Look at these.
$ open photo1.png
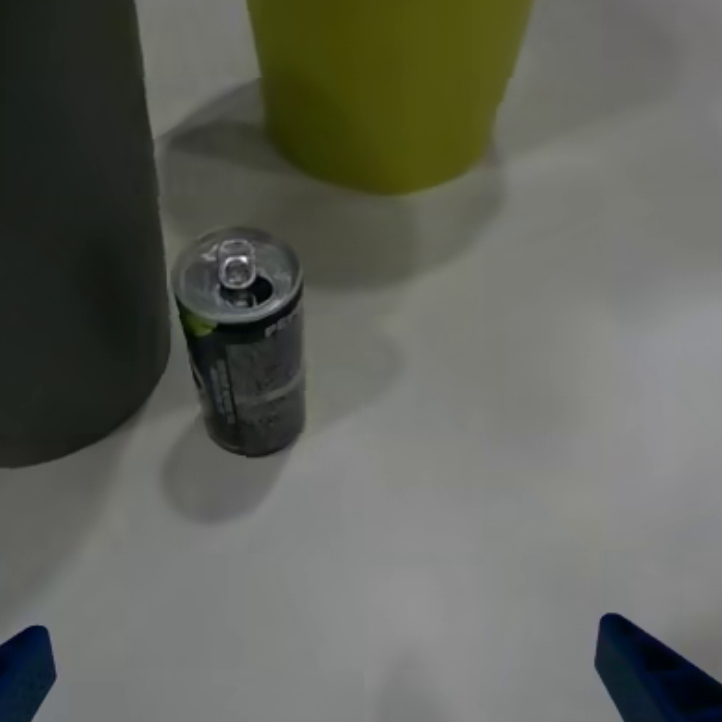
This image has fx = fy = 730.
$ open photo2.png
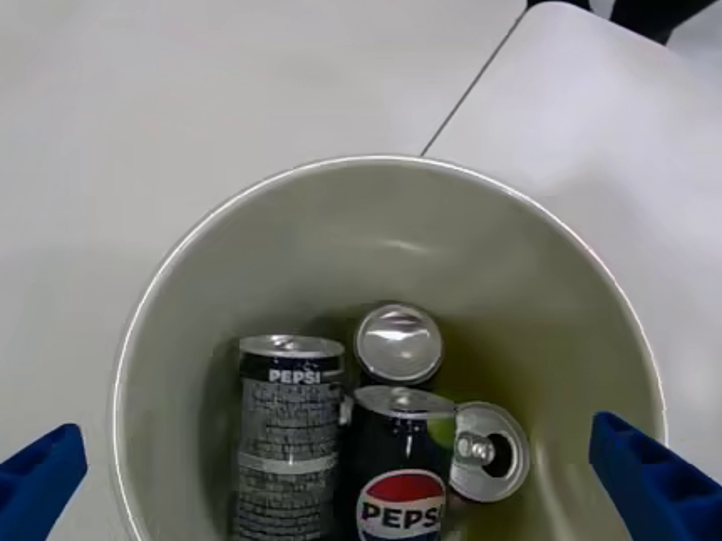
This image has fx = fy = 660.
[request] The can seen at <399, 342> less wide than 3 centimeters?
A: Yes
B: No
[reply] B
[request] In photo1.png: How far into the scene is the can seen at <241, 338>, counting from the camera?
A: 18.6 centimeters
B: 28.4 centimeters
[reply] B
